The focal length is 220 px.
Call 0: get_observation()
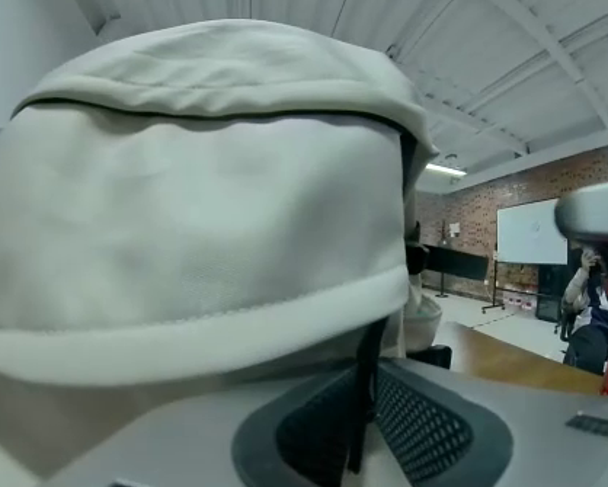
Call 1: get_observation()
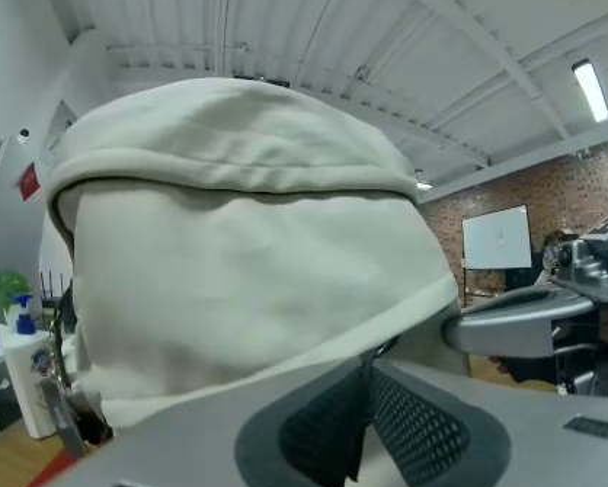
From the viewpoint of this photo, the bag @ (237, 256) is 0.4 ft away.
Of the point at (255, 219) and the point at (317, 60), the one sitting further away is the point at (317, 60).
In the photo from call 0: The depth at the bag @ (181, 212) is 0.3 ft.
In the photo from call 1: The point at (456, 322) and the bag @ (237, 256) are 0.5 ft apart.
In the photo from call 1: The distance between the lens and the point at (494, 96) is 5.7 ft.
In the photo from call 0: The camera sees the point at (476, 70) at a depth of 5.0 ft.
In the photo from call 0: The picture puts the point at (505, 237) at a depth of 8.3 ft.
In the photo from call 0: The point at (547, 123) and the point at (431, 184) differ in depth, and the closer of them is the point at (547, 123).
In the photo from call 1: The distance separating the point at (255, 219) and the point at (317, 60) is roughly 8.2 ft.
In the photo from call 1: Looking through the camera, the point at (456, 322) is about 0.4 ft away.
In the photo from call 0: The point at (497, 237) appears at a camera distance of 8.7 ft.
